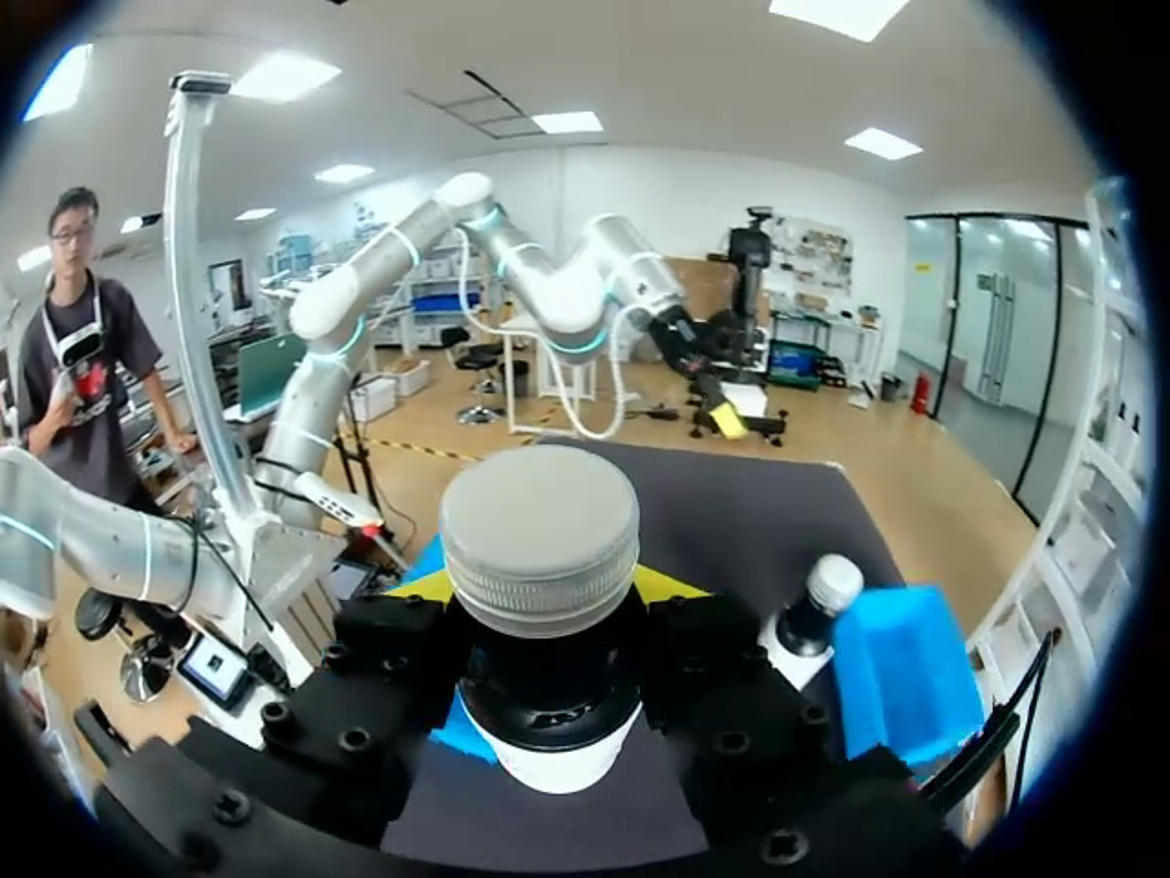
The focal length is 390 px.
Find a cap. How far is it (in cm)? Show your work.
Pixel: (538, 522)
Edge pixels: (446, 558), (636, 526)
Size in the image = √((636 − 446)² + (558 − 526)²) = 193 px
Actual size ≈ 4.2 cm
Depth = focal length × actual size ÷ size in the image = 390 × 4.2 ÷ 193 = 8.5 cm
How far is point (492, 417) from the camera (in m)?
2.690
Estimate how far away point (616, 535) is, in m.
0.080
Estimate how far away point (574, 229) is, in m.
4.008
